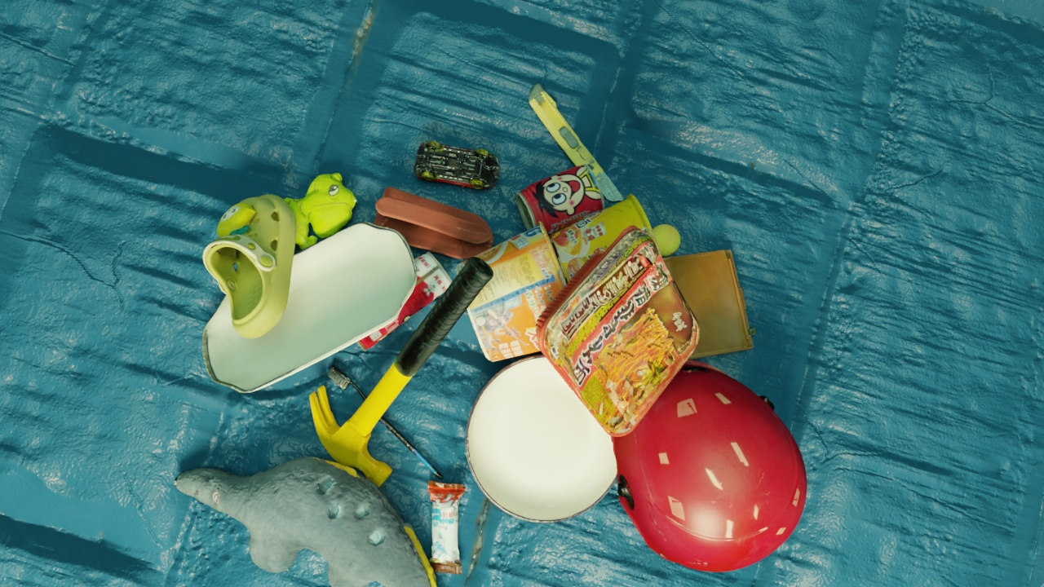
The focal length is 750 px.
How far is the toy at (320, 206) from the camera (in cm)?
91.8
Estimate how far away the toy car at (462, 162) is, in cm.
94.0
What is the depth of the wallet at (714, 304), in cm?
93.1
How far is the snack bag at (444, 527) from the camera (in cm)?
87.0
